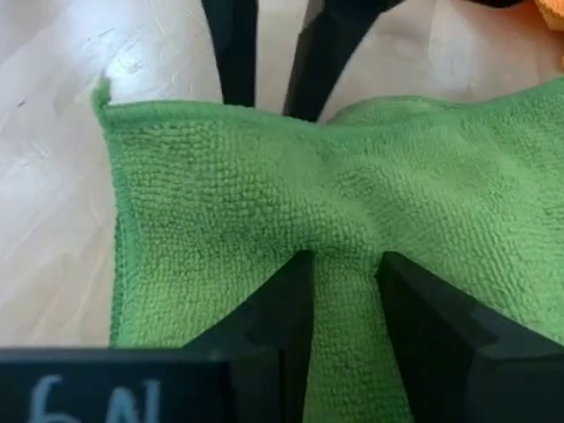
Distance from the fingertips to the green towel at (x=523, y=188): 6.0 centimetres.
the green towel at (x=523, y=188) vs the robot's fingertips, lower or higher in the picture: Higher.
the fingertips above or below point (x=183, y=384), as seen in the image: Above.
